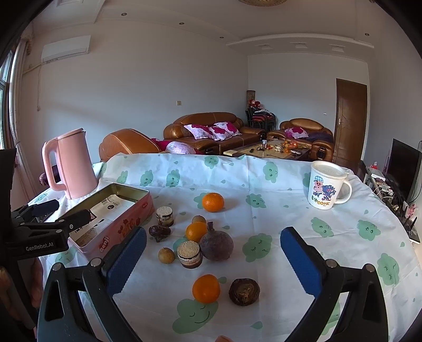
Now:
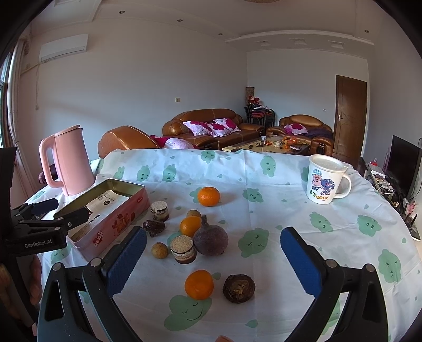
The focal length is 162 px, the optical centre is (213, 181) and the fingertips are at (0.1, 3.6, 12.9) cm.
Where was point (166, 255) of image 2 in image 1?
[173, 260]
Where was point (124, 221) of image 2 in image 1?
[130, 227]
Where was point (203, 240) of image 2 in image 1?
[209, 246]
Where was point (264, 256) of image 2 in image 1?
[267, 261]
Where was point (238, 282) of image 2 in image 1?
[244, 286]
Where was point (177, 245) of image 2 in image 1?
[183, 250]
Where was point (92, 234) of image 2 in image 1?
[98, 239]
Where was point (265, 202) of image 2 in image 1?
[268, 207]
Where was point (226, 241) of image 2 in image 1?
[231, 247]
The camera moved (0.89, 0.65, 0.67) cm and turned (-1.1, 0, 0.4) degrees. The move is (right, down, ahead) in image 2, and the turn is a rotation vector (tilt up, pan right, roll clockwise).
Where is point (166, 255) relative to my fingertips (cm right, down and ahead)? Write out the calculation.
Match in image 1: (173, 260)
Lens distortion: too large to triangulate
Depth ≈ 21.2 cm
Right of the camera ≈ -6.8 cm
Down from the camera ≈ 10.9 cm
Offset = (right, down, depth) - fingertips = (-6.8, 10.9, 21.2) - (0.1, 3.6, 12.9) = (-6.9, 7.3, 8.3) cm
If I closed now, would that point be between the fingertips? no
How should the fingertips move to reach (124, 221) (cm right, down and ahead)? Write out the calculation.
Match in image 1: (130, 227)
Lens distortion: too large to triangulate
Depth ≈ 26.7 cm
Right of the camera ≈ -16.7 cm
Down from the camera ≈ 7.7 cm
Offset = (right, down, depth) - fingertips = (-16.7, 7.7, 26.7) - (0.1, 3.6, 12.9) = (-16.8, 4.1, 13.8) cm
If I closed now, would that point be between the fingertips? no
